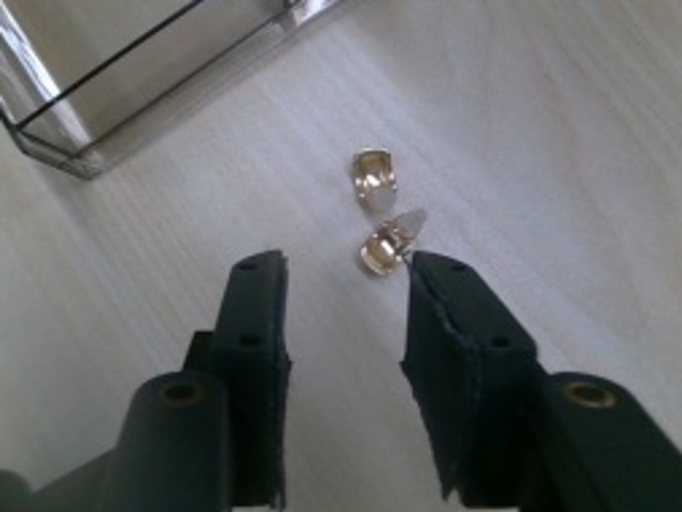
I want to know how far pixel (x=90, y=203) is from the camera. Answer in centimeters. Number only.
14.1
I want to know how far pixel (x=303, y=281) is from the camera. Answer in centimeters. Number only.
14.2
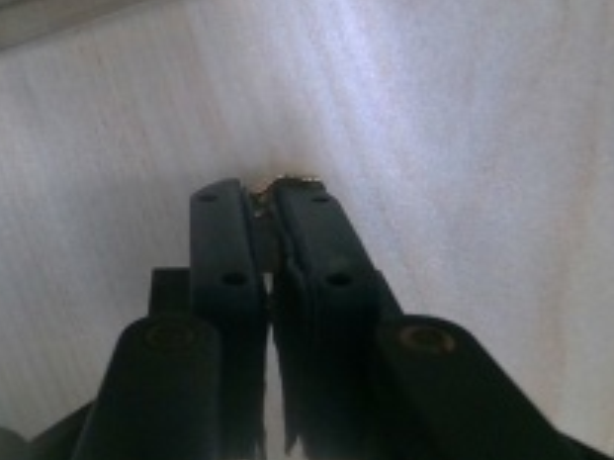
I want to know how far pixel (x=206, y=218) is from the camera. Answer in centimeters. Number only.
8.5
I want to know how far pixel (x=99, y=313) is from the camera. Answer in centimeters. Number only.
11.4
